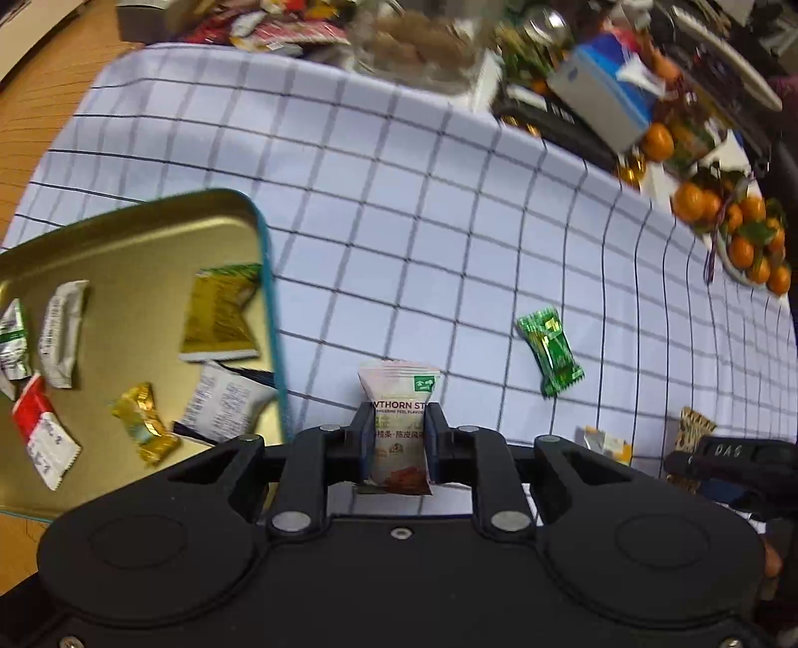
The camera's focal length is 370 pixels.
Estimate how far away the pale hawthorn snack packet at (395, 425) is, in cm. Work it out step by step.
Physical size ≈ 5.6 cm
Opposite edges: (390, 492), (400, 361)
Size in the image = sqrt((400 - 390)^2 + (492 - 361)^2) = 131 px
Depth = focal length * physical size / size in the image = 370 * 5.6 / 131 = 15.8 cm
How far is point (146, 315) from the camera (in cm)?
21.3
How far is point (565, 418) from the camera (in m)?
0.243
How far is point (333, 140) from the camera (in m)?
0.253
